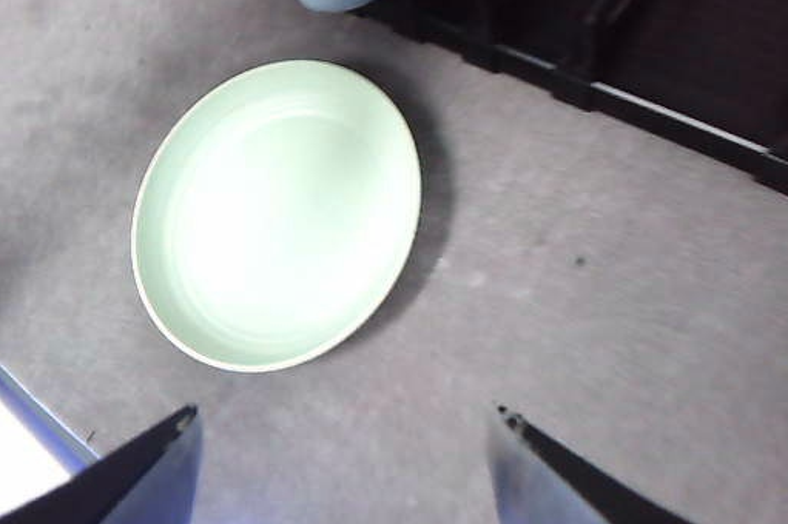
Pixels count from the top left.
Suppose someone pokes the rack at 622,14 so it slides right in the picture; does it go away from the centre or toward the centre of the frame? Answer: away from the centre
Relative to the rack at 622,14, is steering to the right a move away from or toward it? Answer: toward
